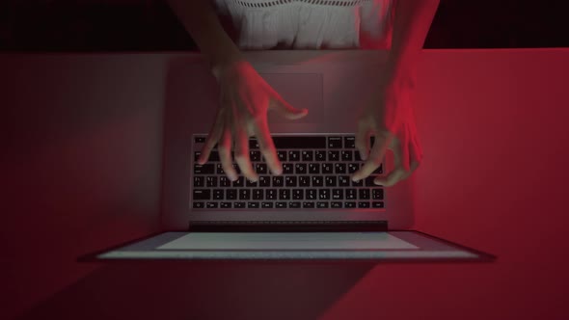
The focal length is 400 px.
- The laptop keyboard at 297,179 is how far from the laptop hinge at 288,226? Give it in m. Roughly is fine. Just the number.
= 0.07
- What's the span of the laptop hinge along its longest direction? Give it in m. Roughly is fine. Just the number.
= 0.28
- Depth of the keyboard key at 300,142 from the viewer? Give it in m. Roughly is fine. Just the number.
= 0.58
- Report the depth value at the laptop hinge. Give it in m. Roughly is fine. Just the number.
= 0.56
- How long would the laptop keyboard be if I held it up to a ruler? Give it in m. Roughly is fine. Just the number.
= 0.27
